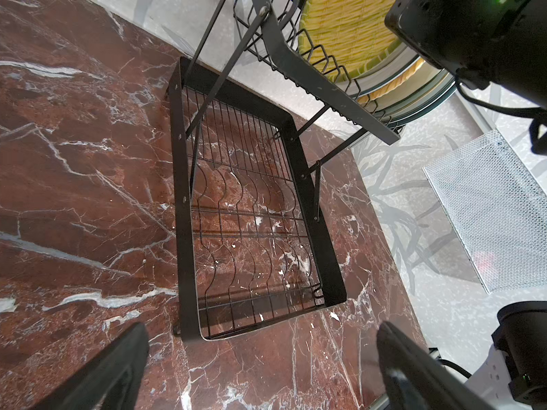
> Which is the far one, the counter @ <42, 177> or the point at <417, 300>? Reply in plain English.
Comparing the counter @ <42, 177> with the point at <417, 300>, the object at greater depth is the point at <417, 300>.
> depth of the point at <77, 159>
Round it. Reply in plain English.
The point at <77, 159> sits 28 cm from the camera.
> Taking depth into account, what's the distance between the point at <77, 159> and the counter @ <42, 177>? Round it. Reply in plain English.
distance from the point at <77, 159> to the counter @ <42, 177> is roughly 4 cm
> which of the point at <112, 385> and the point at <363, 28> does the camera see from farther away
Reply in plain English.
Of the pair the point at <112, 385> and the point at <363, 28>, the one farther out is the point at <363, 28>.
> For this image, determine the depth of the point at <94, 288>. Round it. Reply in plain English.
In this image, the depth of the point at <94, 288> is roughly 24 cm.
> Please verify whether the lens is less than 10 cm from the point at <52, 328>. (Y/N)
N.
